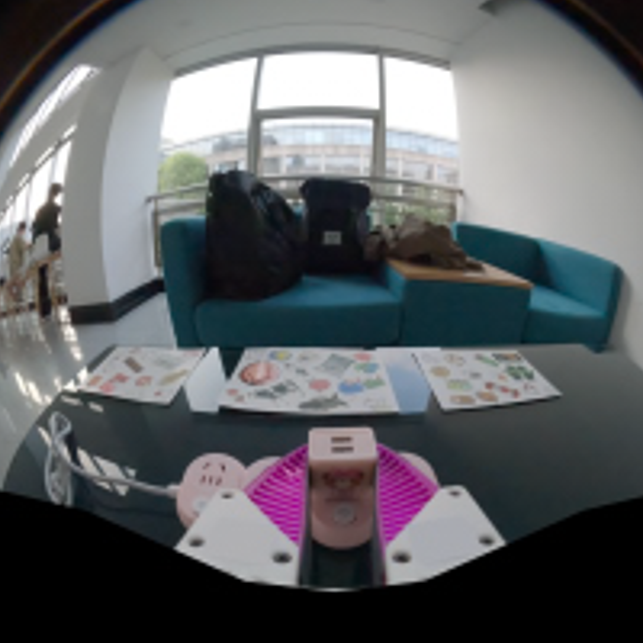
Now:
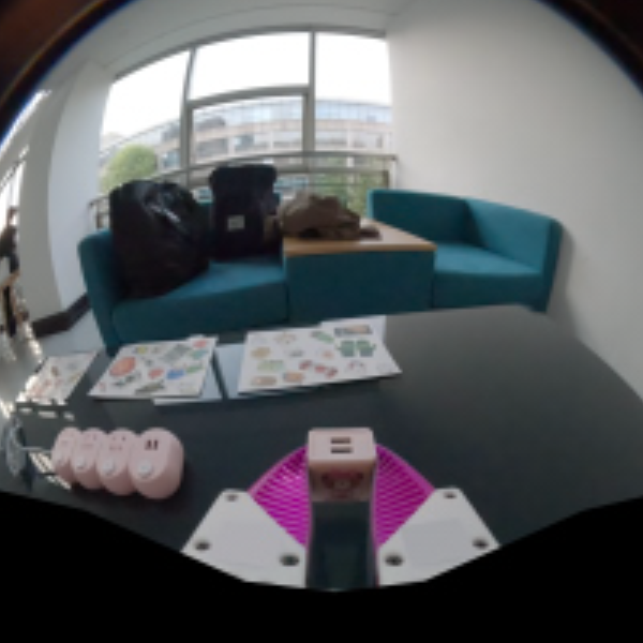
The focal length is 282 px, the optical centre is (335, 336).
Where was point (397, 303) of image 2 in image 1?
[496, 336]
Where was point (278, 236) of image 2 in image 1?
[379, 257]
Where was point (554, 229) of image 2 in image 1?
[617, 275]
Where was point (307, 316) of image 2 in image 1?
[416, 341]
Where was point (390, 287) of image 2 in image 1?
[493, 320]
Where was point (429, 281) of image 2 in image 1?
[523, 317]
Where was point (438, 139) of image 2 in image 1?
[508, 177]
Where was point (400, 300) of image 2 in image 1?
[498, 333]
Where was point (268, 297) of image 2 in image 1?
[382, 317]
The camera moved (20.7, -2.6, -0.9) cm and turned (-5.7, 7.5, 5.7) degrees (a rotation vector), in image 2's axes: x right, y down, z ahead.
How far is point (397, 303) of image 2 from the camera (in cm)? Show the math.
Match in image 1: (496, 336)
Lens distortion: too large to triangulate
Depth ≈ 86.2 cm
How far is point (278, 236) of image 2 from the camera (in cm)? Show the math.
Match in image 1: (379, 257)
Lens distortion: too large to triangulate
Depth ≈ 94.7 cm
